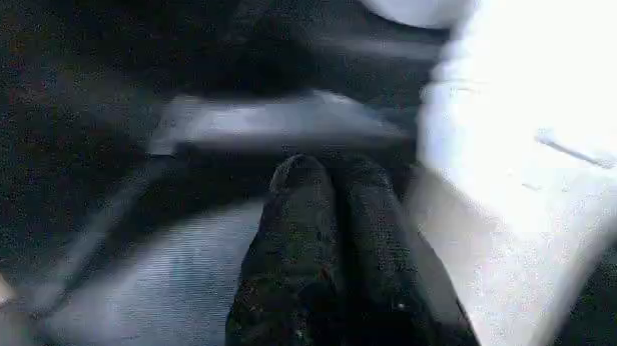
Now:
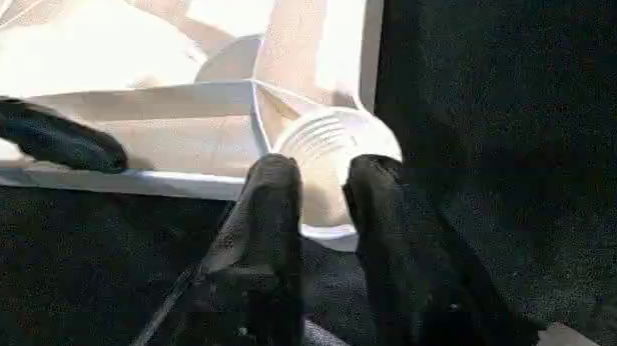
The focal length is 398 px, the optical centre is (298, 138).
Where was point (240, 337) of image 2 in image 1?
on the gripper
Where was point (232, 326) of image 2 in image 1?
on the gripper
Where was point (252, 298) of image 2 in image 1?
on the gripper
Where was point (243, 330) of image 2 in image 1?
on the gripper
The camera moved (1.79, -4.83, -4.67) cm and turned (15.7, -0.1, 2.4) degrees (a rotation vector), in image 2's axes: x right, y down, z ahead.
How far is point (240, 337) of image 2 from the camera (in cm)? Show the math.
In image 1: it moves with the camera, so can't triangulate
Depth ≈ 5.8 cm
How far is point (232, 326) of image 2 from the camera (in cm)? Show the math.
In image 1: it moves with the camera, so can't triangulate
Depth ≈ 6.0 cm
